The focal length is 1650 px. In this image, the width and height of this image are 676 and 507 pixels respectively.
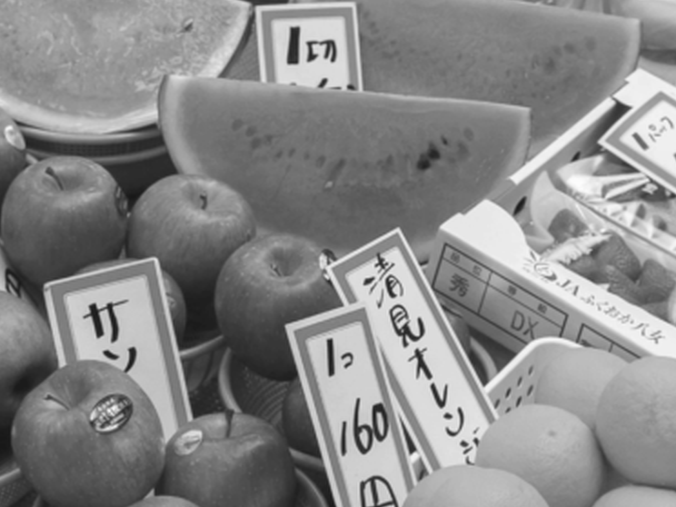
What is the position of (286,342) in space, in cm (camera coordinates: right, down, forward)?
(-5, 9, 164)

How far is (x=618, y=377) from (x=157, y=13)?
109 centimetres

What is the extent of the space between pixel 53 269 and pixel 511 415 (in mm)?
552

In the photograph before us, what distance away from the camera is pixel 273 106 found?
204 centimetres

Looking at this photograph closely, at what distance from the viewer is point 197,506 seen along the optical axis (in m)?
1.45

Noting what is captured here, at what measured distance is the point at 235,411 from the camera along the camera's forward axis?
1554mm

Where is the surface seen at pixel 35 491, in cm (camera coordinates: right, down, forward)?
(-29, 23, 156)

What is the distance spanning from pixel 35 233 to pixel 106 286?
0.20 metres

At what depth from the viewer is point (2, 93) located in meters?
2.13

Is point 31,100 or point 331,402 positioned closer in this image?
point 331,402

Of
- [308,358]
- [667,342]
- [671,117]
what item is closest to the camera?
[308,358]

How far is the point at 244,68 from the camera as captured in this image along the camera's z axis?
2.40m

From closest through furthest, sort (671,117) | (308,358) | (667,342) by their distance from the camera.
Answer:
(308,358) < (667,342) < (671,117)

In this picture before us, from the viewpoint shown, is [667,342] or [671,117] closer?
[667,342]

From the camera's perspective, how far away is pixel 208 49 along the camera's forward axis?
2.28 m

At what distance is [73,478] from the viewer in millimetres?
1435

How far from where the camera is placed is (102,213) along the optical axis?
173cm

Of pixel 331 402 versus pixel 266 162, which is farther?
pixel 266 162

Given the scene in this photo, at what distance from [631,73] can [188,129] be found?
60cm

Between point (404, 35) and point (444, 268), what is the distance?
1.95ft

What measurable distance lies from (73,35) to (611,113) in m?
0.75

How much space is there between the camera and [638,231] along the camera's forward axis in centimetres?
191

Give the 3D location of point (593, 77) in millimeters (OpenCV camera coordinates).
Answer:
(347, -239, 2238)
